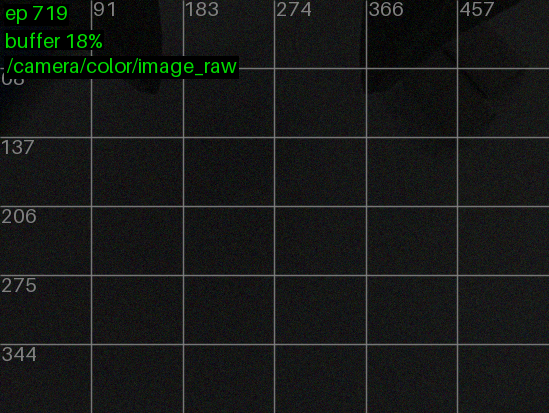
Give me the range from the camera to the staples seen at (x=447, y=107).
About 6.6 inches from the camera.
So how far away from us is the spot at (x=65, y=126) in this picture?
Approximately 7.7 inches.
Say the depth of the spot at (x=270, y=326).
That's 6.8 inches.
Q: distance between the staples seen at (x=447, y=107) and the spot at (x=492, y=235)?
approx 1.3 inches
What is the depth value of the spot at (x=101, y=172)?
The spot at (x=101, y=172) sits about 7.5 inches away.
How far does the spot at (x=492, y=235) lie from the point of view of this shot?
Around 6.4 inches.
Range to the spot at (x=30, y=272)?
I'd say 7.6 inches.
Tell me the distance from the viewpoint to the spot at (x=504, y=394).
It's 6.2 inches away.
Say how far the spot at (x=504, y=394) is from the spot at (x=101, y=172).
Just about 4.7 inches.
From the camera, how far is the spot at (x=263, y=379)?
Around 6.8 inches.
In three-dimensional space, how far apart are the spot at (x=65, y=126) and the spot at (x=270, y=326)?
Estimated: 3.3 inches.
